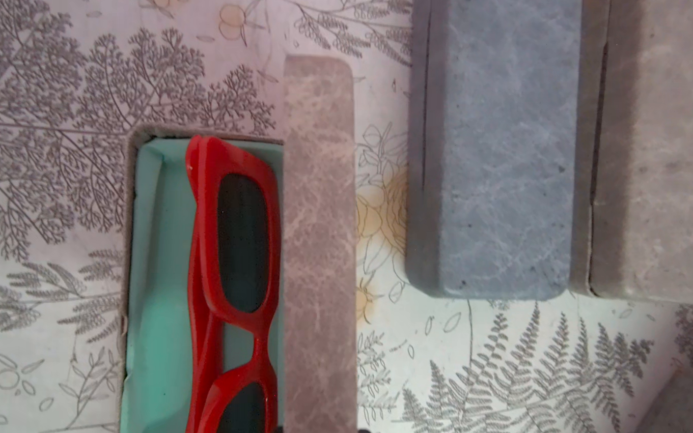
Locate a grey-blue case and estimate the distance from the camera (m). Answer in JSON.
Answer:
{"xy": [501, 117], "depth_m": 0.151}

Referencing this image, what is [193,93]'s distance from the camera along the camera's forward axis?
0.158 meters

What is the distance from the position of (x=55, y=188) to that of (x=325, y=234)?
136mm

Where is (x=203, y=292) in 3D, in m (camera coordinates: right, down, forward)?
(-0.051, 0.026, 0.119)

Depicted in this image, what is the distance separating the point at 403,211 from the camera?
176 mm

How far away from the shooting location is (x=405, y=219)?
0.176 meters

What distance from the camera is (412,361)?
0.172 metres

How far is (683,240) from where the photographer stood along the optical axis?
17.0cm

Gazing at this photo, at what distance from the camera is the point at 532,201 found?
0.153 meters

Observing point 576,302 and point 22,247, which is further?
point 576,302

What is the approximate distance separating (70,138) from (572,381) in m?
0.278

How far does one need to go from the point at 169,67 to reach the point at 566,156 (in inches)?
7.12

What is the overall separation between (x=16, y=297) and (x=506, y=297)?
0.685 ft

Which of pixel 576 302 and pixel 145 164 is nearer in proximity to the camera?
pixel 145 164

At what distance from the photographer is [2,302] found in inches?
5.31

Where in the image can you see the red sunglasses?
(243, 249)

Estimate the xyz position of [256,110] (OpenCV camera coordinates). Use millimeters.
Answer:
(-43, -46, 163)

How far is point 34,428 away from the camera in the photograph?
0.438 ft

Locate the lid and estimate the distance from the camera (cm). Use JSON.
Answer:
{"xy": [318, 249], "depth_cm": 7.8}

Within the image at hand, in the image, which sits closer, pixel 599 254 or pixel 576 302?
pixel 599 254
